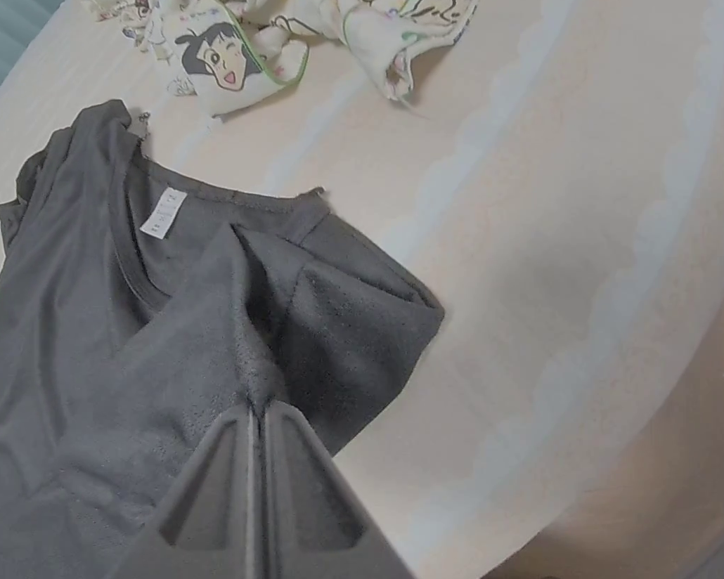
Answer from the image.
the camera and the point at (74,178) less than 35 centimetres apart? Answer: Yes.
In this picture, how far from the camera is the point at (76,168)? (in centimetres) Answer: The depth is 22.0 centimetres.
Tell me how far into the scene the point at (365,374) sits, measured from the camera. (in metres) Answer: Maybe 0.126 metres.
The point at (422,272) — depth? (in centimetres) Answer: I'd estimate 14.0 centimetres.
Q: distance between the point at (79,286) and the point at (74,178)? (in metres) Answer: Around 0.100 metres.
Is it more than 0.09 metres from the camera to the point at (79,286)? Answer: Yes.
